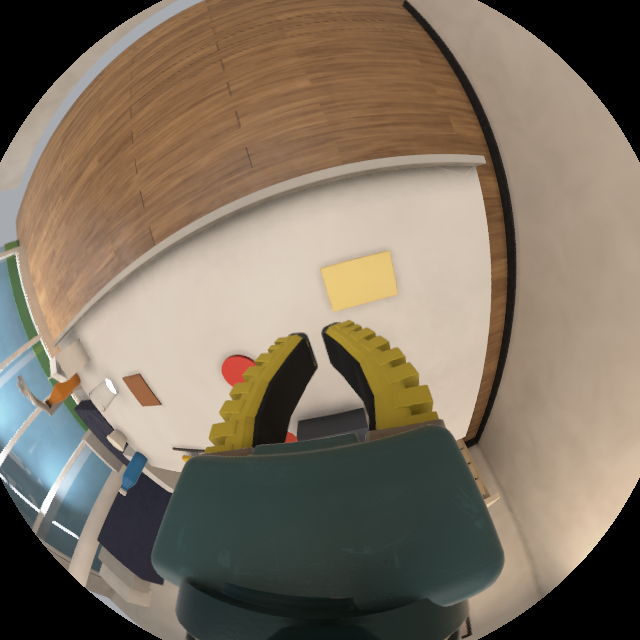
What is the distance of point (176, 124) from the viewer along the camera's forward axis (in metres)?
0.698

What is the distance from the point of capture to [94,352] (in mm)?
320

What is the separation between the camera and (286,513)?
3.1 cm

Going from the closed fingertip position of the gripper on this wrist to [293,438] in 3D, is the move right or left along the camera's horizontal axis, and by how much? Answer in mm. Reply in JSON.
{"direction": "left", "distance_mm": 34}

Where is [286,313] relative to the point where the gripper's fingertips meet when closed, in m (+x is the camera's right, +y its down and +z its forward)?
(-0.044, -0.028, 0.143)

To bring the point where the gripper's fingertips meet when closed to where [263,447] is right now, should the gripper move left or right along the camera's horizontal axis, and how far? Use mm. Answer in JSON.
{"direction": "left", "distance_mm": 17}

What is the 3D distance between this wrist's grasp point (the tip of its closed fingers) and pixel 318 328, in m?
0.152

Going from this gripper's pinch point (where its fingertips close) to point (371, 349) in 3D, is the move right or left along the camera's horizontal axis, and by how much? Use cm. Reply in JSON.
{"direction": "right", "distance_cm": 2.4}

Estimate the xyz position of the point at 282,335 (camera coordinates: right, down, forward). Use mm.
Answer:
(-52, 22, 296)

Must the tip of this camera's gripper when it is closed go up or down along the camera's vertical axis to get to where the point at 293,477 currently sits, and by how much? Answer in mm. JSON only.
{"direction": "down", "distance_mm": 16}

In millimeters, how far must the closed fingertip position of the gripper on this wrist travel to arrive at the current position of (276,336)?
168

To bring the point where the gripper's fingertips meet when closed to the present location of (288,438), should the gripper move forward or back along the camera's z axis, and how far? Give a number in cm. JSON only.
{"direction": "forward", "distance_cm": 10.5}

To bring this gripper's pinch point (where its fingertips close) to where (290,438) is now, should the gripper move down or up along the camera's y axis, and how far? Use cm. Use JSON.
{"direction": "down", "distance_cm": 13.3}

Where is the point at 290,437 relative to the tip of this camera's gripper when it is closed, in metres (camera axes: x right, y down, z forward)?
(-0.038, 0.133, 0.108)

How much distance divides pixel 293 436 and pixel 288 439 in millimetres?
12

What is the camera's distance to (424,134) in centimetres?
77.4

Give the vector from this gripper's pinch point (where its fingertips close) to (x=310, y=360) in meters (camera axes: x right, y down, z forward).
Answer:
(-0.006, 0.006, -0.005)

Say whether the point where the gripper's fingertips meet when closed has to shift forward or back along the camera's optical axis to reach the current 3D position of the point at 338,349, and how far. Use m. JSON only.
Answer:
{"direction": "back", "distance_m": 0.028}
